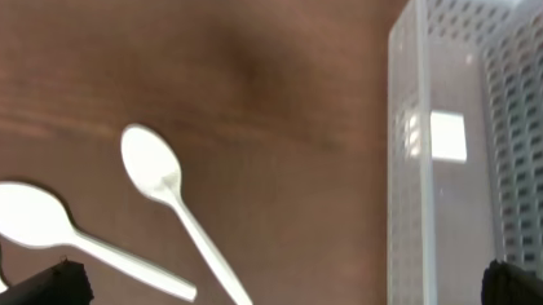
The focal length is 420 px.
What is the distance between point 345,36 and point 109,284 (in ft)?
1.001

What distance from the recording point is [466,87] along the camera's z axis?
1.375ft

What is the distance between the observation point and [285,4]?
0.413 m

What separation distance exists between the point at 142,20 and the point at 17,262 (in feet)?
0.736

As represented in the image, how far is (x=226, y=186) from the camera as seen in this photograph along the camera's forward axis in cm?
35.2

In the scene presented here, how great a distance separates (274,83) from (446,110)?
172mm

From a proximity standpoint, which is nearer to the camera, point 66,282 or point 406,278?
point 66,282

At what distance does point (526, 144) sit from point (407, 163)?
0.118m

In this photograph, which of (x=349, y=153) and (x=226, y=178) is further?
(x=349, y=153)

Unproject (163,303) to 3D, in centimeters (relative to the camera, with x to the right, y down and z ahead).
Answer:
(-8.0, 11.2, 32.0)

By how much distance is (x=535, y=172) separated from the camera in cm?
34.3

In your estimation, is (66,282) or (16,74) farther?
(16,74)

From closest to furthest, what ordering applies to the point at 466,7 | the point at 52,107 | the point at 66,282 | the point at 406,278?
the point at 66,282 → the point at 406,278 → the point at 52,107 → the point at 466,7

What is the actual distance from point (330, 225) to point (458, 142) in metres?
0.154

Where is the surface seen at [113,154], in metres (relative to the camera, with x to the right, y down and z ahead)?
(-0.128, 0.001, 0.344)

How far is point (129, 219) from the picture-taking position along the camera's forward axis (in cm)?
33.2

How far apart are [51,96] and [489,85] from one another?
406mm

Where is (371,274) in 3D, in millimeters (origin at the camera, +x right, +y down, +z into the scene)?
(84, 102, 352)

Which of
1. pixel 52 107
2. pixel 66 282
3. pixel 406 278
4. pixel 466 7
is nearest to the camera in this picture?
pixel 66 282

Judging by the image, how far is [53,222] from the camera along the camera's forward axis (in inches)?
12.59

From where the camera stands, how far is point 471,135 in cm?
40.4

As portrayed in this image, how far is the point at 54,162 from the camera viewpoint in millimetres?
334

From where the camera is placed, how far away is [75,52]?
362 mm
